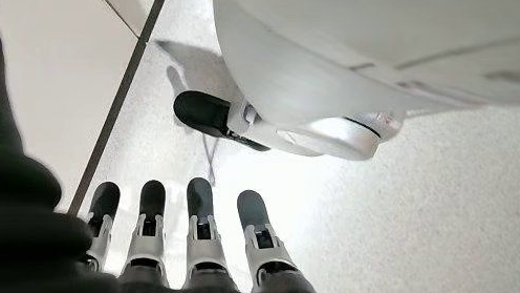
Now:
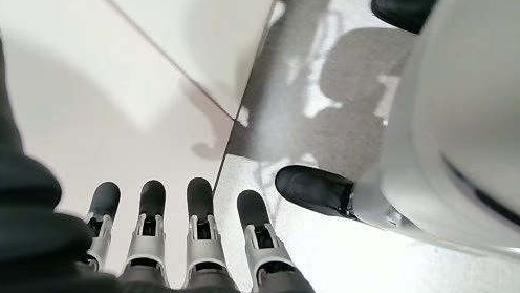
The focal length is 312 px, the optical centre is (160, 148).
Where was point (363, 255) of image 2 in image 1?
[242, 175]
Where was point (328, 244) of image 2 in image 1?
[215, 165]
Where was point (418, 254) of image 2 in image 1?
[286, 174]
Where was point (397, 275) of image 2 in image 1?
[267, 192]
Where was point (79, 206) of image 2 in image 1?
out of view
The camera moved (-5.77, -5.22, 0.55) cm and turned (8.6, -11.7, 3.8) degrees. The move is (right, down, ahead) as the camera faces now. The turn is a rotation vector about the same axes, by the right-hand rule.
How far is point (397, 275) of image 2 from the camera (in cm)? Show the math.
Same point in image 1: (267, 192)
Lens distortion: small
With the camera's turn undone = (267, 192) rotated by (-8.6, 11.7, -3.8) degrees = (355, 238)
Shift in x = 355 − 397 = -42 px
Pixels from centre = 355 − 160 = 195 px
Depth = (focal length × move right − pixels from centre × move ahead) ÷ shift = (312 × (-5.77) − 195 × 0.55) ÷ (-42) = (-1800.24 − 107.25) ÷ (-42) = -1907.49 ÷ (-42) = 45.4 cm
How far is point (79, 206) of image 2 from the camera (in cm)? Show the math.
Same point in image 1: out of view, so can't triangulate
Estimated depth ≈ 25.1 cm
